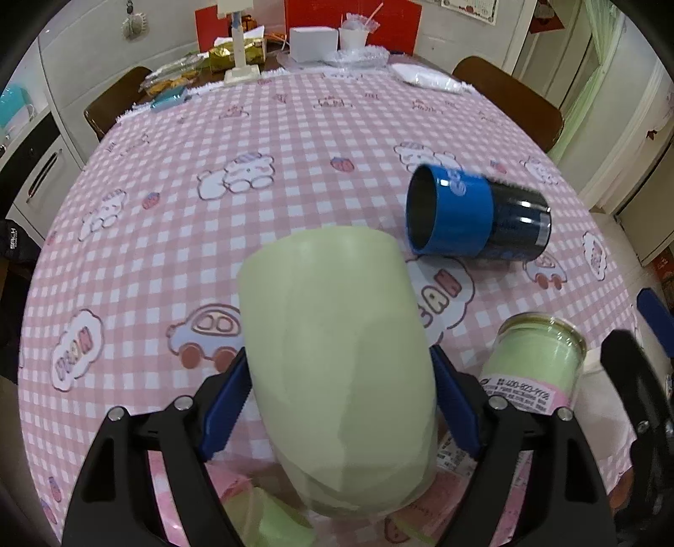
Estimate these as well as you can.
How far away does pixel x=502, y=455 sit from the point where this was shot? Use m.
0.047 m
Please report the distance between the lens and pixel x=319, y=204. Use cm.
21.3 cm
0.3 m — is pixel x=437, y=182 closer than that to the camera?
yes
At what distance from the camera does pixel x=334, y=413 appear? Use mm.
76 mm
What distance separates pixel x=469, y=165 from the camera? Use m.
0.267 m
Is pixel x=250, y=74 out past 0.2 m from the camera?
yes
